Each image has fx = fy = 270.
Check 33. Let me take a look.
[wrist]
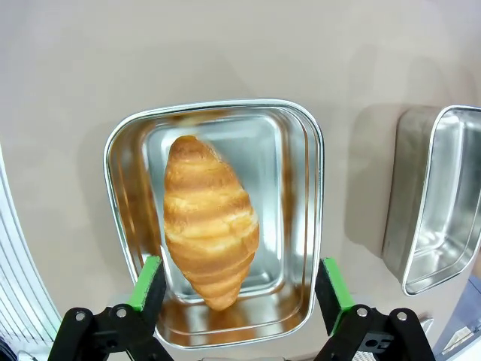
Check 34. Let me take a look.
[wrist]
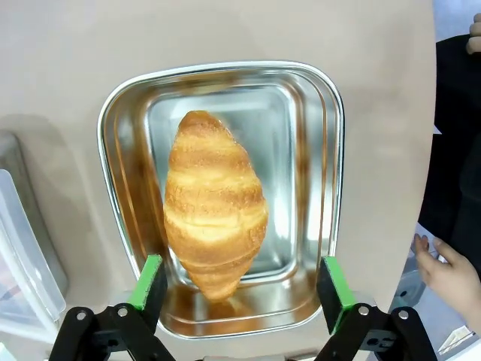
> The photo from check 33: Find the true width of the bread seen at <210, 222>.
~6.6 cm.
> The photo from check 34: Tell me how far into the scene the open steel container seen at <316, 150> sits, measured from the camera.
~16.1 cm.
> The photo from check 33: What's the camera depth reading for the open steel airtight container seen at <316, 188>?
~16.6 cm.
